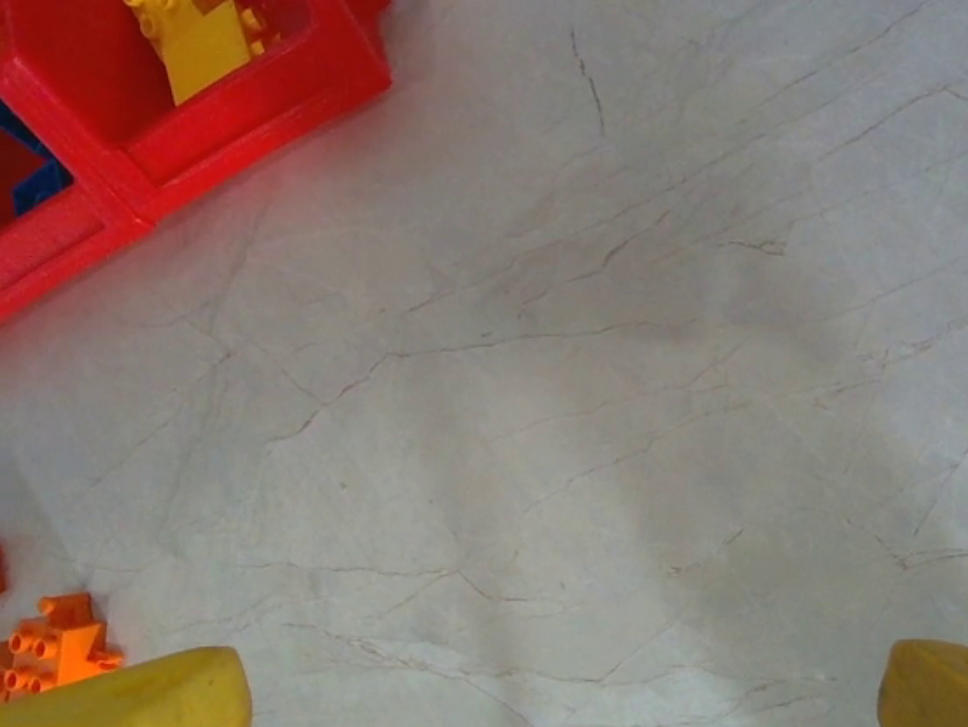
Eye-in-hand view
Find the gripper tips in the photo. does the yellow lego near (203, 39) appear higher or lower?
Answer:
higher
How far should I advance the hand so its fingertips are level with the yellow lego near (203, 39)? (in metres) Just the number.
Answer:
0.237
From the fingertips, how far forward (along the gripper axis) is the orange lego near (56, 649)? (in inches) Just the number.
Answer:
6.0
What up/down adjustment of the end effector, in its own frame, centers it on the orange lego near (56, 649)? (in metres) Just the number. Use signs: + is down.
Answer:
0.144
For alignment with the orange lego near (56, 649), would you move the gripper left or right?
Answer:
left
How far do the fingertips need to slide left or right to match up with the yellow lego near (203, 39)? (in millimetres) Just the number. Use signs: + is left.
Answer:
139
